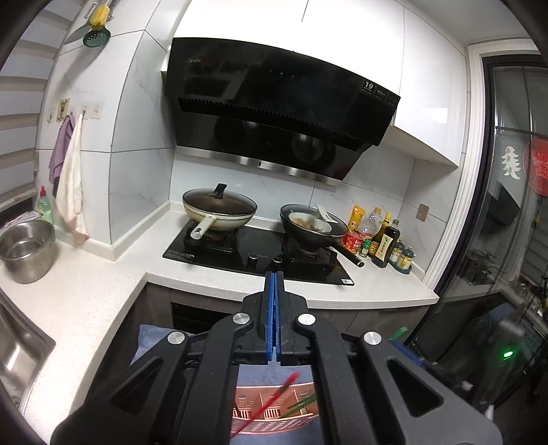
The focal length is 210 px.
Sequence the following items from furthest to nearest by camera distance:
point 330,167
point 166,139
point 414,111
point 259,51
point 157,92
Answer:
point 330,167, point 166,139, point 414,111, point 157,92, point 259,51

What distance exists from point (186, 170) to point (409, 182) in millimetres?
1390

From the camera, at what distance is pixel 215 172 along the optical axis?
1.068 meters

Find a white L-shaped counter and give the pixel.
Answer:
[85, 301]

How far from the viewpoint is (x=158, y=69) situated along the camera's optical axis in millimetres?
524

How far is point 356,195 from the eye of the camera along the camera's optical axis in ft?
3.914

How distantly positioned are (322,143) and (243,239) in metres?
0.579

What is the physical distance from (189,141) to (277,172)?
1.588ft

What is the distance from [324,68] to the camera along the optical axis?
57.1cm

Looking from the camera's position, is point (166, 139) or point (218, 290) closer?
point (218, 290)

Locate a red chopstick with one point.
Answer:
[266,405]

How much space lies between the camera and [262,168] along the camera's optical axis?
3.568 feet

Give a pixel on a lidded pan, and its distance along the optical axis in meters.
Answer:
(219, 209), 0.780 meters

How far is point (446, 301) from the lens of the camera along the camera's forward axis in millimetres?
833

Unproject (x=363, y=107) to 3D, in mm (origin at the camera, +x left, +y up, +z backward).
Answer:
(-337, 433, -660)

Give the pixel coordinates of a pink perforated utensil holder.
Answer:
(274, 423)

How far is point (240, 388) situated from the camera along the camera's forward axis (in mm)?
258

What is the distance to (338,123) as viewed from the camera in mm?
718

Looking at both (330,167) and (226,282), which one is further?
(330,167)

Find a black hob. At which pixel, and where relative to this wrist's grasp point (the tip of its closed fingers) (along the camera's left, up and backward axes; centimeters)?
[239,252], offset (14.2, -8.8, -72.4)

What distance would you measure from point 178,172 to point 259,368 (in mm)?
1011

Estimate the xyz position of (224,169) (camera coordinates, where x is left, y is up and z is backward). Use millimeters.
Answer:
(262, 278, -1068)

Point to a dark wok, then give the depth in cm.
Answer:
(307, 238), 84.5 cm
